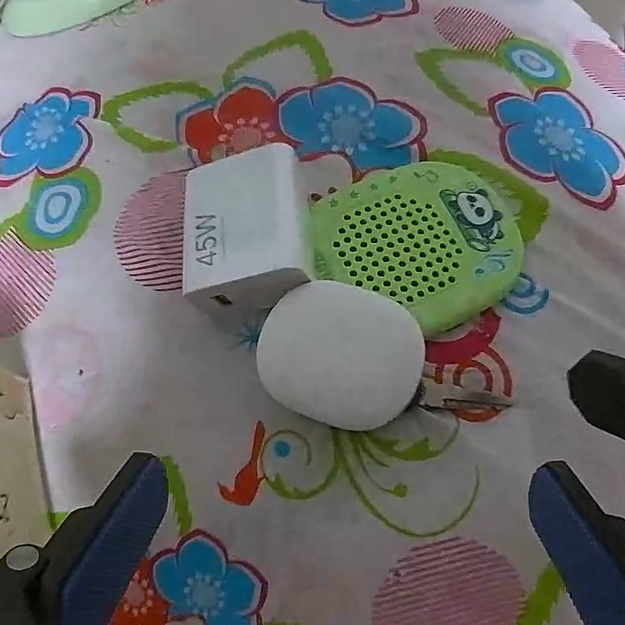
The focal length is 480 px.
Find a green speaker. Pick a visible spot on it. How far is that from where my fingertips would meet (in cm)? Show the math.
Where the fingertips would meet: pixel (343, 451), depth ≈ 13.1 cm
Green speaker: pixel (416, 245), depth ≈ 19.2 cm
Ahead = object depth − fingertip depth = 19.2 − 13.1 = 6.1 cm
Right of the fingertips ≈ 2.9 cm
Down from the fingertips ≈ -6.7 cm
Distance = √(ahead² + right² + down²) = √(6.1² + 2.9² + (-6.7)²) = 9.5 cm
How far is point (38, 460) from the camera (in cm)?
16.1
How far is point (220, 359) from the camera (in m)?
0.179
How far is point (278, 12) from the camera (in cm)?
25.8
